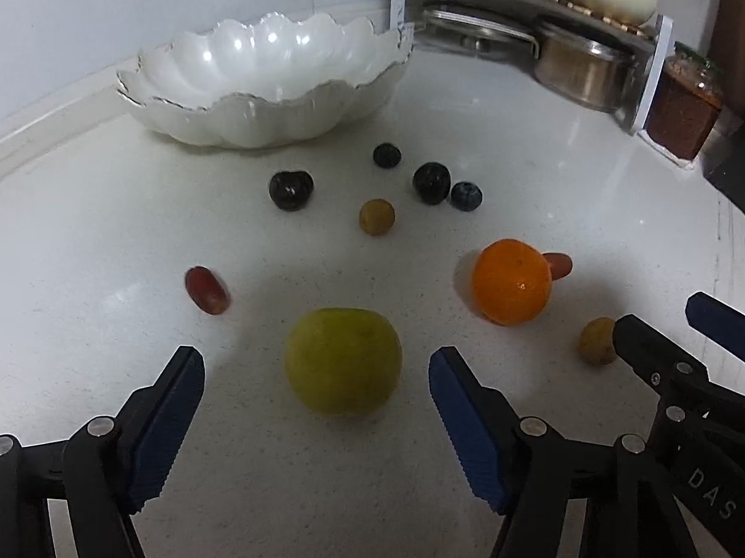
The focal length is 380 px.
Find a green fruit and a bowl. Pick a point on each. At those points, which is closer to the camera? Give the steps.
Green fruit: at (342, 355), depth: about 13.5 cm
Bowl: at (277, 81), depth: about 40.4 cm
Comparison: 13.5 < 40.4
Answer: green fruit
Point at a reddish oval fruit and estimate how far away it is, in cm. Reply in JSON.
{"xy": [202, 286], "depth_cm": 19.7}
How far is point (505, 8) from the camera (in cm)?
54.2
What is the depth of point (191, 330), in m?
0.19
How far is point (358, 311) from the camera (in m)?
0.15
